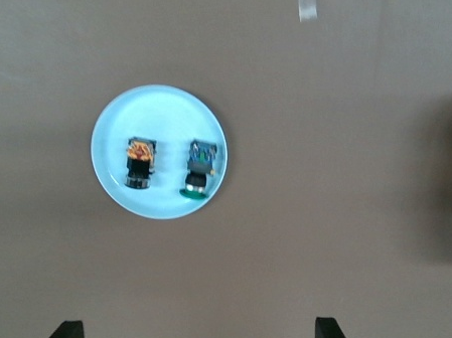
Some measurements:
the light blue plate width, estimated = 184 millimeters
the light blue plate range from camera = 527 millimeters
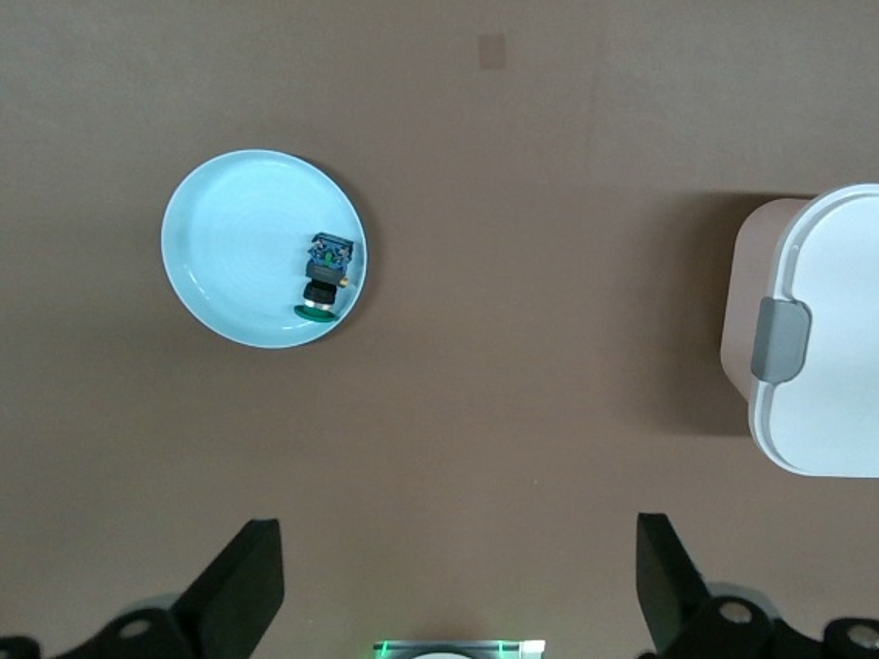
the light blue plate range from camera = 553 millimeters
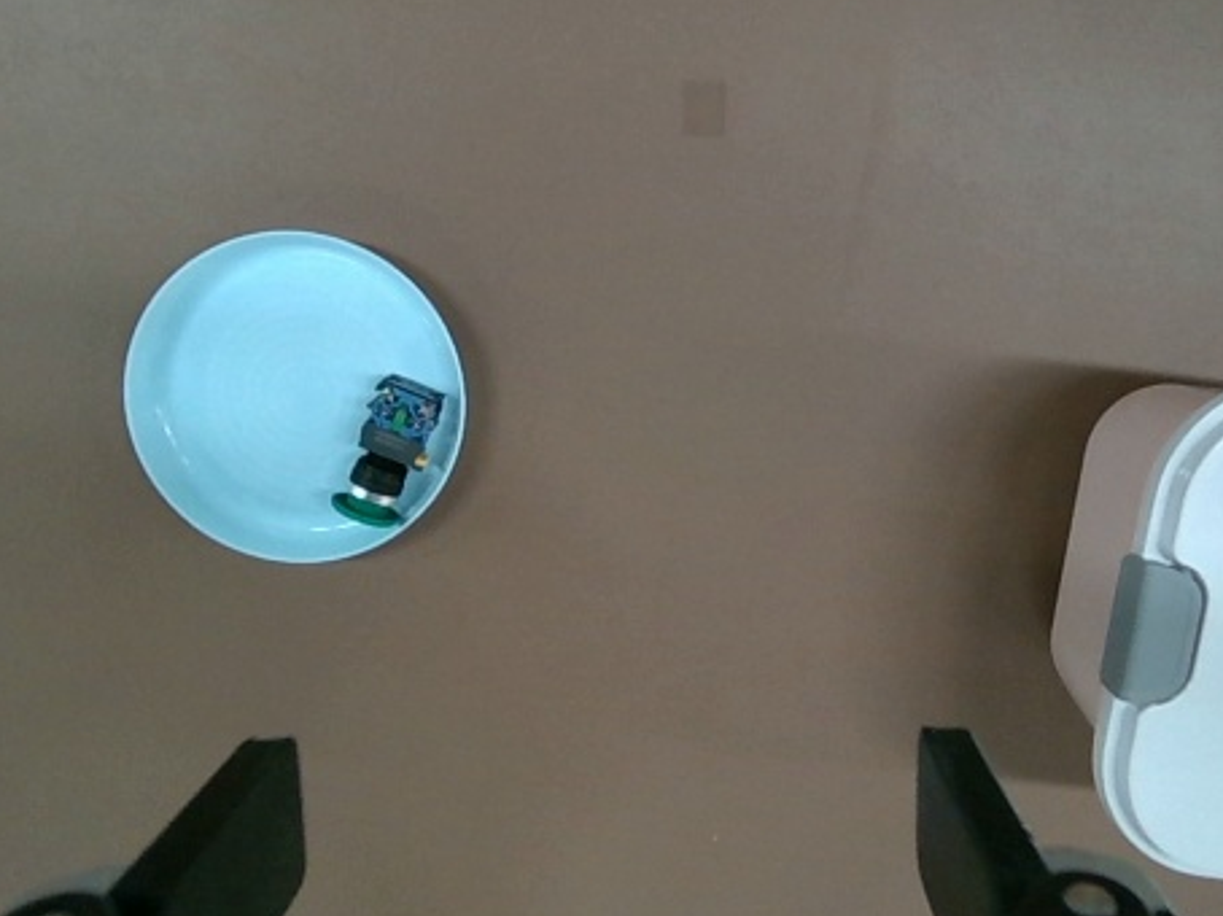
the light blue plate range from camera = 577 millimeters
